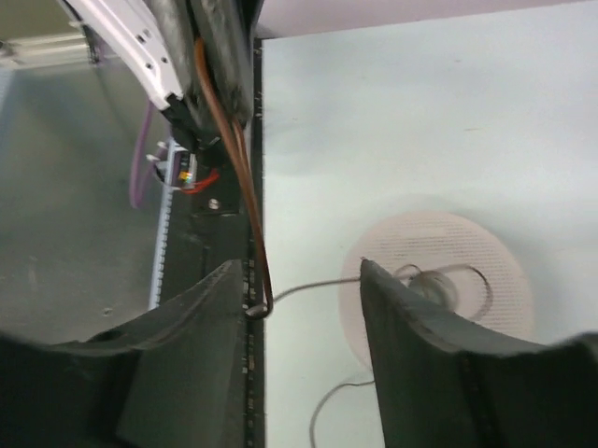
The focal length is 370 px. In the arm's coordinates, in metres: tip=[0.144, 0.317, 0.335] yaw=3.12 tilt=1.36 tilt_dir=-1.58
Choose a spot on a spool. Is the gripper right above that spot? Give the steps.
Spool: pixel (467, 253)
Where the gripper would land: (324, 361)
Error right in the picture ≈ 0.163 m
Error up in the picture ≈ 0.102 m
Picture right, in the arm's axes = (cos(yaw), sin(yaw)) = (cos(3.12), sin(3.12)) = (-1.000, 0.022)
Picture up, in the arm's axes = (-sin(yaw), cos(yaw)) = (-0.022, -1.000)
Move = error right × picture right + error up × picture up = 0.163 × (-1.000, 0.022) + 0.102 × (-0.022, -1.000) = (-0.165, -0.098) m
Target = tip + move = (0.144, 0.317) + (-0.165, -0.098) = (-0.021, 0.219) m
Length of the move = √((-0.165)² + (-0.098)²) = 0.192 m
Lined up (within 0.02 m)? 0.192 ≥ 0.02, so no
